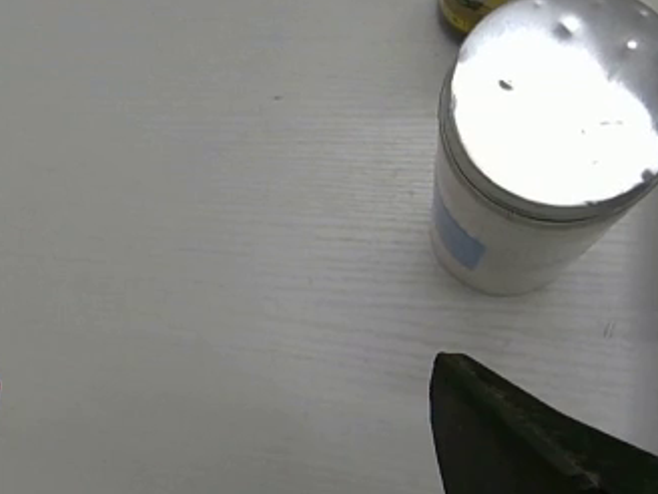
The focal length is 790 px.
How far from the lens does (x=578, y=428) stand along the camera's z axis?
106 millimetres

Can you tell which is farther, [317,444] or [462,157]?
[317,444]

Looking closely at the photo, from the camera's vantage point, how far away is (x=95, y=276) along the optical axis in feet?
1.166

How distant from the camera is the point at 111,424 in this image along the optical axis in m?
0.342

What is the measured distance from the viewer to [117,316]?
1.151 feet

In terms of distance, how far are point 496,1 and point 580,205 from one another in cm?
14.7

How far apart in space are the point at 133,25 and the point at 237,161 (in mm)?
88

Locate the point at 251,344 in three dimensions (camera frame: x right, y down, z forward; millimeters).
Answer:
(-34, 43, 343)

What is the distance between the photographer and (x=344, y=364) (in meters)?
0.338

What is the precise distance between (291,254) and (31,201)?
0.129 meters

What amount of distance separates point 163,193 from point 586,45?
214mm

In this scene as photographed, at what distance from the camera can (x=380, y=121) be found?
357mm

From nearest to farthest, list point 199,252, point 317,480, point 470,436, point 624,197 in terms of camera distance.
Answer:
point 470,436
point 624,197
point 317,480
point 199,252

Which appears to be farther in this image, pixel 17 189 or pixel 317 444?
pixel 17 189

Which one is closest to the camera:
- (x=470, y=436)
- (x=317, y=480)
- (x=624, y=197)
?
(x=470, y=436)

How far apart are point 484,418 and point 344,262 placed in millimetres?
229

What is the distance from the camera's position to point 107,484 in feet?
1.106

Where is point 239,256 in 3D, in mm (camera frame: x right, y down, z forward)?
(-40, 4, 351)

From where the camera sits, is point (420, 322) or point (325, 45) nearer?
point (420, 322)

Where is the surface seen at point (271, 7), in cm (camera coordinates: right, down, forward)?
(-2.7, -11.2, 37.2)

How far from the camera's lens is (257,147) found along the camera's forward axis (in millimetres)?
360

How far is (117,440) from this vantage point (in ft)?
1.116
